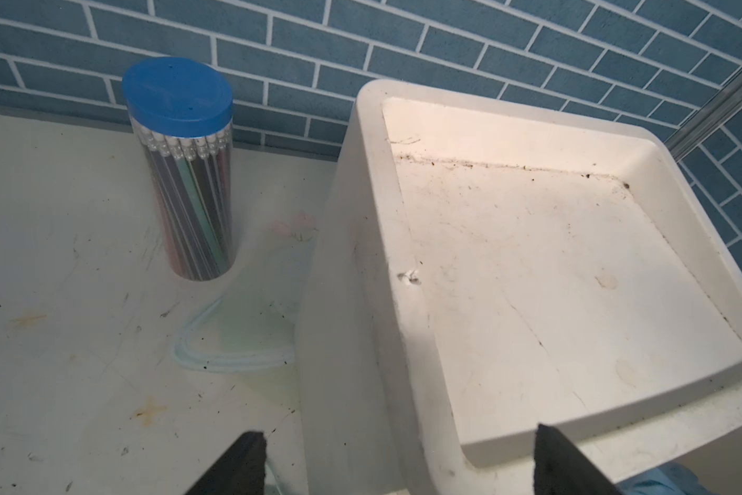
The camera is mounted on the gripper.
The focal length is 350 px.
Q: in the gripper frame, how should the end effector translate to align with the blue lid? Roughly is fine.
Left 0.15 meters, then up 0.06 meters.
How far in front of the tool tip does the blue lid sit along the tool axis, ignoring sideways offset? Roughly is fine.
0.20 meters.
